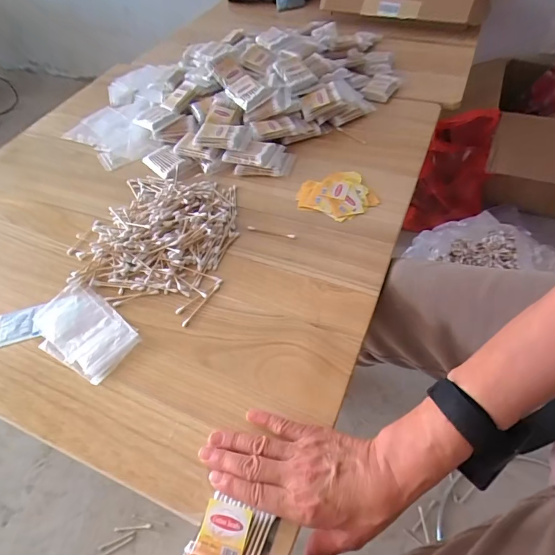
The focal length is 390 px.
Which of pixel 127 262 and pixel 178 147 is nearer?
pixel 127 262

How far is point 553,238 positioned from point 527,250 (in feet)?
0.889

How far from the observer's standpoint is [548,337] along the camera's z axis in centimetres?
28.2

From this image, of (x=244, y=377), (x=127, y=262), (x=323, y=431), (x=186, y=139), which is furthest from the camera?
(x=186, y=139)

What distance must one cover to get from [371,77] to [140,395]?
0.726 meters

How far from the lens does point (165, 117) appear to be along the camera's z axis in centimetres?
69.3

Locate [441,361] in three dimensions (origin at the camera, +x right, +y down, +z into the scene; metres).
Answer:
(0.196, 0.100, 0.466)

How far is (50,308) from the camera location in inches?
19.63

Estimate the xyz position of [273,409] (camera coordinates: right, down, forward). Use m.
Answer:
(-0.004, 0.136, 0.402)

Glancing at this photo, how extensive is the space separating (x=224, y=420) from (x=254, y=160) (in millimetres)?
400

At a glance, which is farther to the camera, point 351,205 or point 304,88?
point 304,88

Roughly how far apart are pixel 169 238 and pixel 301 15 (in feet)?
2.929

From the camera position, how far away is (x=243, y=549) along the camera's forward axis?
0.322 metres

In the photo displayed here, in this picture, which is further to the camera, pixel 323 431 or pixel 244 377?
pixel 244 377

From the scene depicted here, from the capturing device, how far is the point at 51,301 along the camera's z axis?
0.502 meters

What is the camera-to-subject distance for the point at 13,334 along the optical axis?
0.479 m

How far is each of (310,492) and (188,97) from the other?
0.671 meters

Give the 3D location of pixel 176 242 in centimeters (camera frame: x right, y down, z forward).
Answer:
(-13.6, -4.7, 52.4)

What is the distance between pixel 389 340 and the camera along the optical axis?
51.3 centimetres

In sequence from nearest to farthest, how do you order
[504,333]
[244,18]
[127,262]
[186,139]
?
[504,333]
[127,262]
[186,139]
[244,18]

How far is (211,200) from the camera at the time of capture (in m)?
0.606

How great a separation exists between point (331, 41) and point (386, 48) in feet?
0.479

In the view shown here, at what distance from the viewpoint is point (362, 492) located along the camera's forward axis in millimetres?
314
